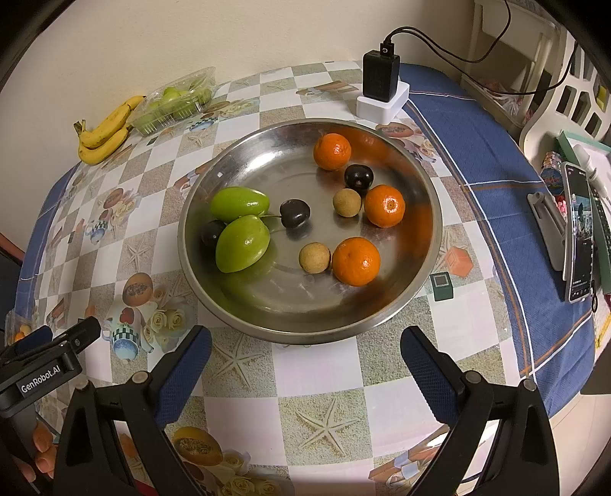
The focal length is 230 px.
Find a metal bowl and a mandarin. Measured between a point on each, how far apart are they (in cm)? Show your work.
Metal bowl: pixel (270, 300), depth ~ 18.9 cm
Mandarin: pixel (355, 262), depth ~ 16.1 cm
Difference in the image plane ~ 7.0 cm
Depth difference = 18.9 - 16.1 = 2.8 cm
Straight-line distance = sqrt(difference in the image plane**2 + depth difference**2) = sqrt(7.0**2 + 2.8**2) = 7.5 cm
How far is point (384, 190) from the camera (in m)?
0.183
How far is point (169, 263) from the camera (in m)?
0.217
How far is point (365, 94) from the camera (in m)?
0.243
